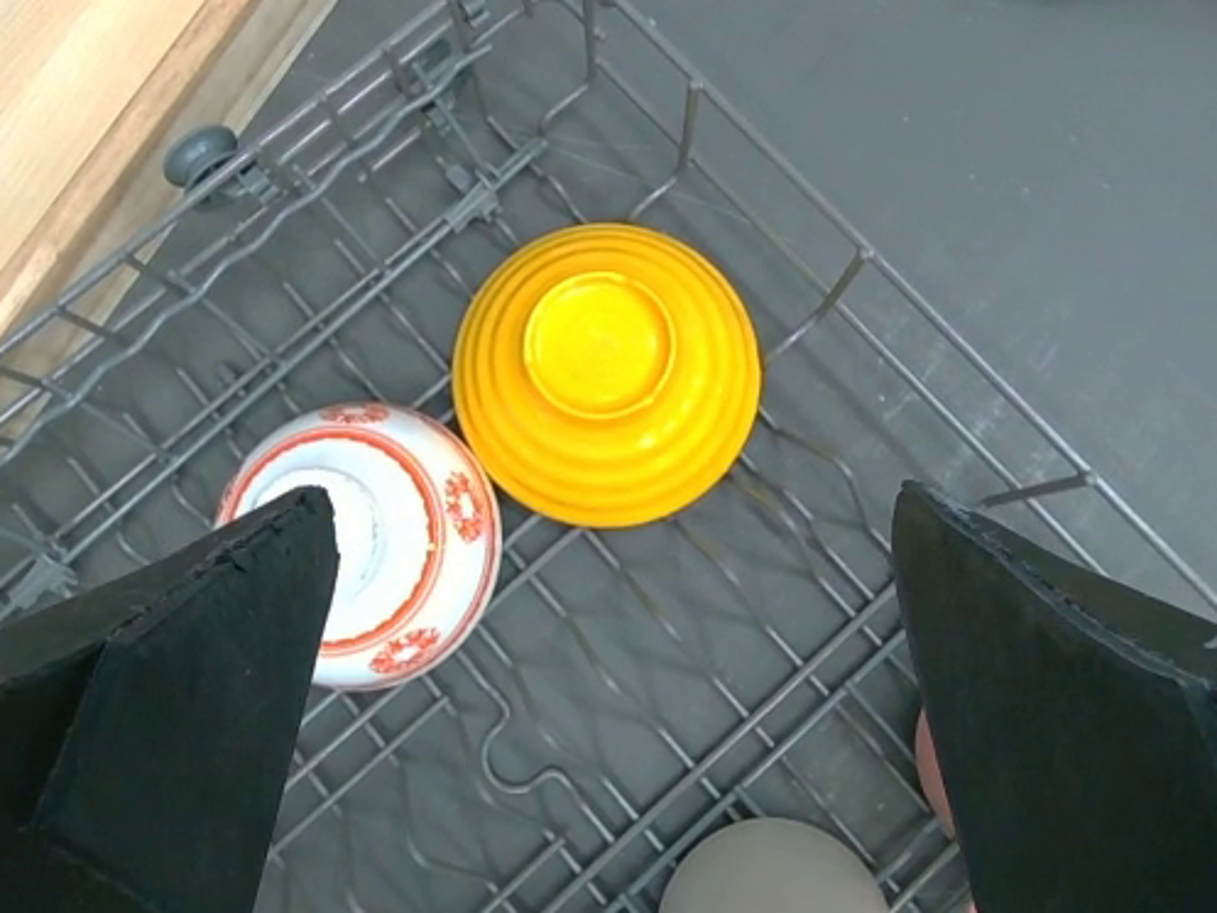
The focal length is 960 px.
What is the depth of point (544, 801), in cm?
37.2
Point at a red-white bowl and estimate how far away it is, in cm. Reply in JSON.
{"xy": [419, 529], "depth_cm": 34.2}
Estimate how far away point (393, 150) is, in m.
0.402
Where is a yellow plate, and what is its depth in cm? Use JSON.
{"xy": [608, 373], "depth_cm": 34.9}
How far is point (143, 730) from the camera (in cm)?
9.1
